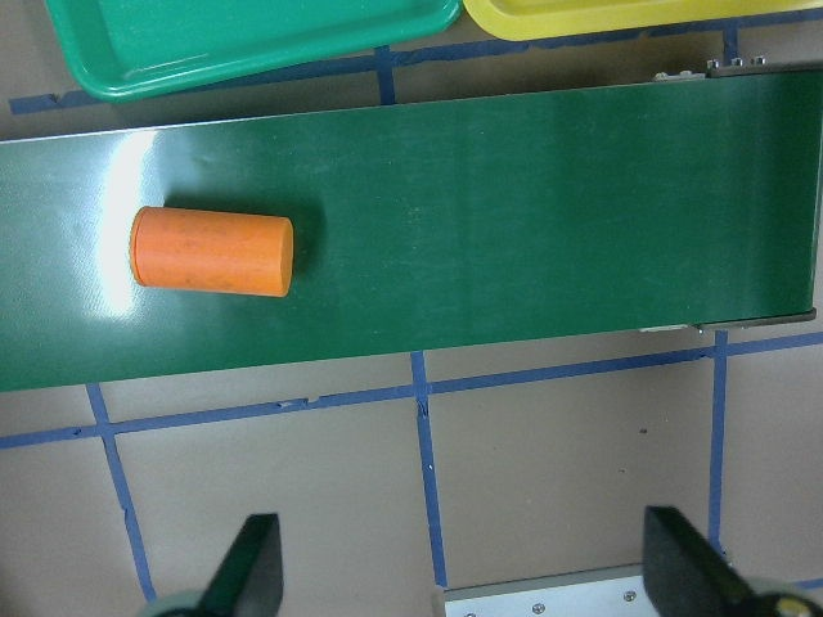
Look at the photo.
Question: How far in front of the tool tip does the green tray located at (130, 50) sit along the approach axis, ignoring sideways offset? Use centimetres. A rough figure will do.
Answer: 25 cm.

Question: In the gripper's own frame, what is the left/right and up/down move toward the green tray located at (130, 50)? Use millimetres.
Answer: 197 mm to the left / 199 mm up.

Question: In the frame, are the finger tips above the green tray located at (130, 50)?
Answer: No.

